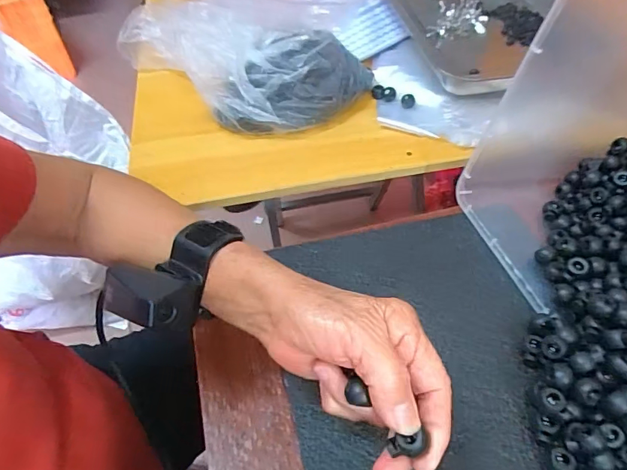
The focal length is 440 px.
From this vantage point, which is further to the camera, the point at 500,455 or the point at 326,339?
the point at 500,455

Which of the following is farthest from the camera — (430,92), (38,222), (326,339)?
(430,92)

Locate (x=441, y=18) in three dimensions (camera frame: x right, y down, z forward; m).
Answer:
(0.179, -0.302, 0.614)

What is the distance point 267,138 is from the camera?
0.517m

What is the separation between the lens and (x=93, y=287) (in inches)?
34.58

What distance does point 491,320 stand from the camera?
0.345m

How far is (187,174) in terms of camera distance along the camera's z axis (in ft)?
1.662

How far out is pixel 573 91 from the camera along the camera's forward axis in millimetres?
475

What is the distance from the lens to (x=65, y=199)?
31.9cm

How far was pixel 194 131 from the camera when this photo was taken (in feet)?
1.780

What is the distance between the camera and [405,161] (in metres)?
0.492

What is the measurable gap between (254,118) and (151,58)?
8.20 inches

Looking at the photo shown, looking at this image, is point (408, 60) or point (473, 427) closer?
point (473, 427)

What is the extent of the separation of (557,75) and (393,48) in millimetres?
229

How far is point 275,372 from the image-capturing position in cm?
33.3

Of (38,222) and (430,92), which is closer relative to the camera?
(38,222)

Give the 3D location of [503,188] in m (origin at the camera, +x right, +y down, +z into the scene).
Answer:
(0.188, -0.046, 0.429)

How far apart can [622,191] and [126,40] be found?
23.76 inches

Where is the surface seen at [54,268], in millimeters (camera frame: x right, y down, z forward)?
(-479, 63, 835)

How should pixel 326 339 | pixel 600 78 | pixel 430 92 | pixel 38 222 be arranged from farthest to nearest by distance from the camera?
pixel 430 92, pixel 600 78, pixel 38 222, pixel 326 339

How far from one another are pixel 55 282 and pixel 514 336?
0.831 m

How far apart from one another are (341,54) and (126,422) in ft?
1.450

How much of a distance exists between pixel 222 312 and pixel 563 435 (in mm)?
232
